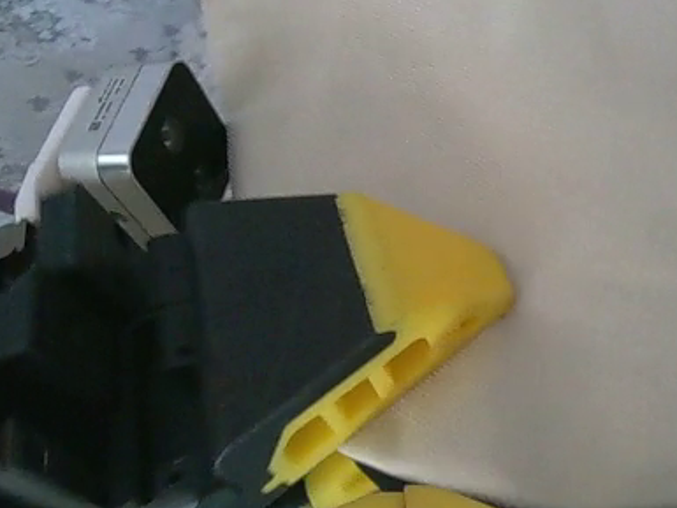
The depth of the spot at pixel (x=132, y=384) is 13.5 centimetres.
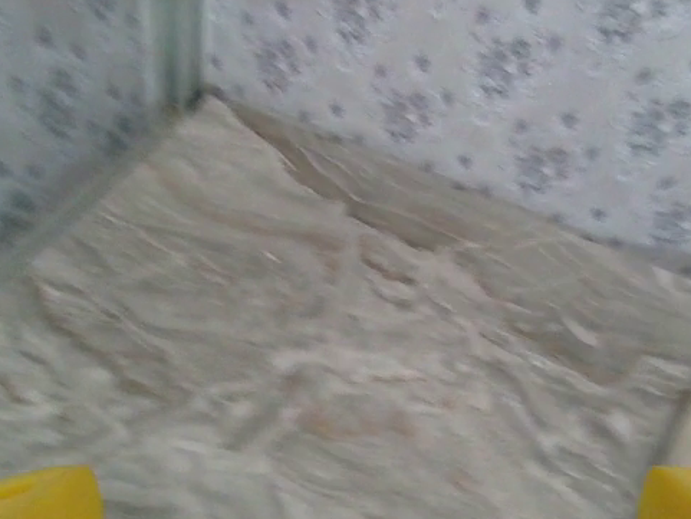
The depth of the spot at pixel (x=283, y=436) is 29.0 centimetres.
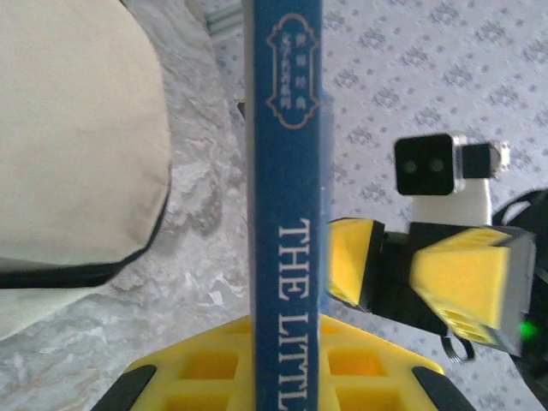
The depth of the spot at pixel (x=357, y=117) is 65.6 centimetres.
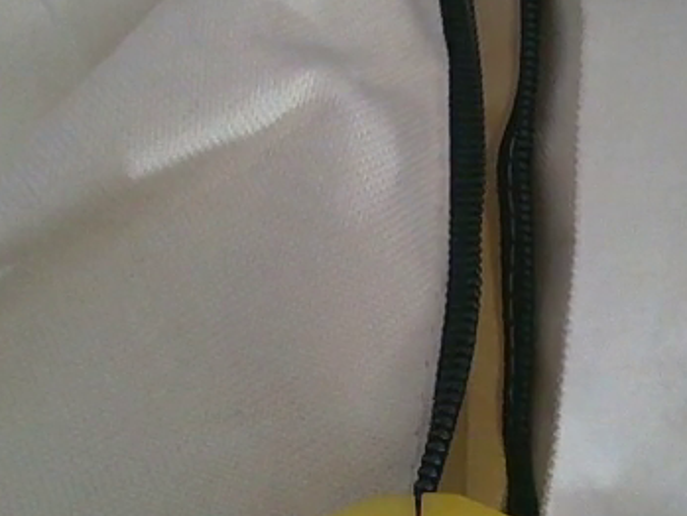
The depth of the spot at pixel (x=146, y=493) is 12.4 centimetres.
